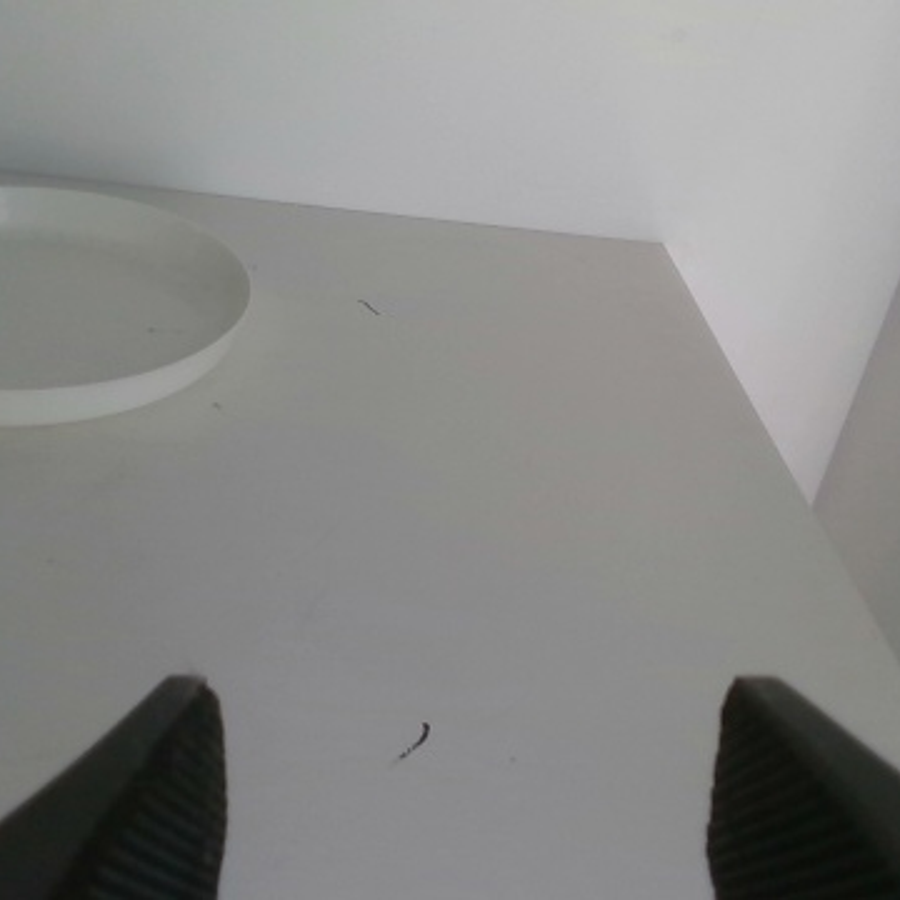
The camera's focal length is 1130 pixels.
how far left or right do the fingers have to go to be in line with the white bowl at (1,306)
[cm] A rough figure will do.
Answer:
18 cm to the left
how far till the fingertips are even with the white bowl at (1,306)
[cm] A rough figure will do.
Answer:
37 cm
